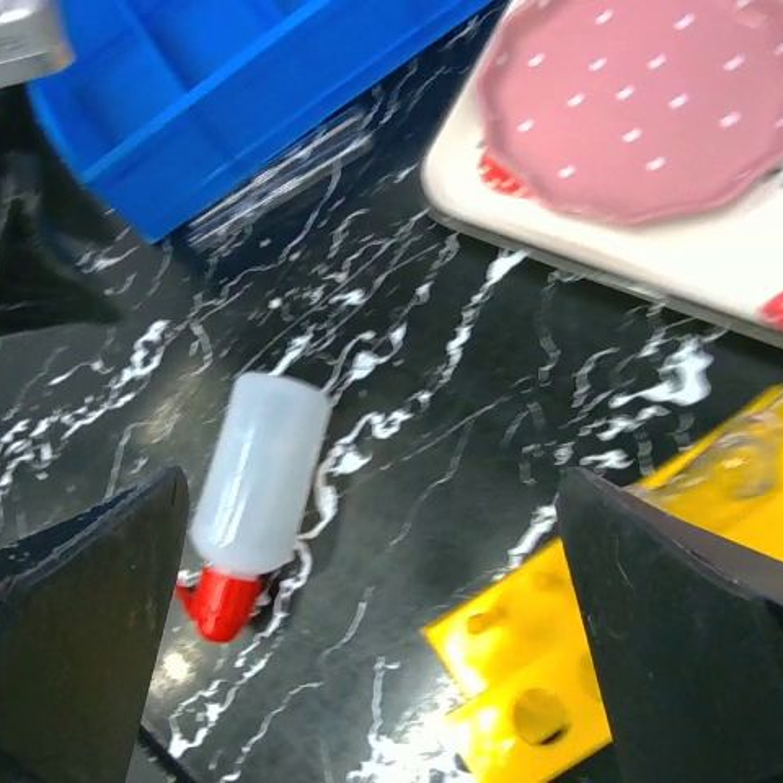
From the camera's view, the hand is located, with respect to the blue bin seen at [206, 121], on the right.
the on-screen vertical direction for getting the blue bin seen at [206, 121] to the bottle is down
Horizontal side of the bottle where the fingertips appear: right
